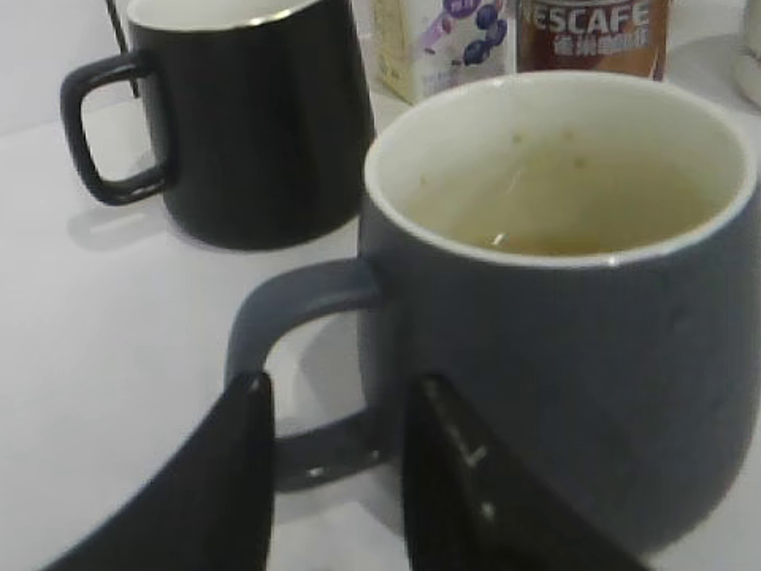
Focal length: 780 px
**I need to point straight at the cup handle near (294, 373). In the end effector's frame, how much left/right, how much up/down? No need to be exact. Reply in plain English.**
You'd move 0.01 metres to the left and 0.05 metres down.

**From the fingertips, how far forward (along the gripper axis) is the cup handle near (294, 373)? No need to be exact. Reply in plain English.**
That'd be 0.10 metres.

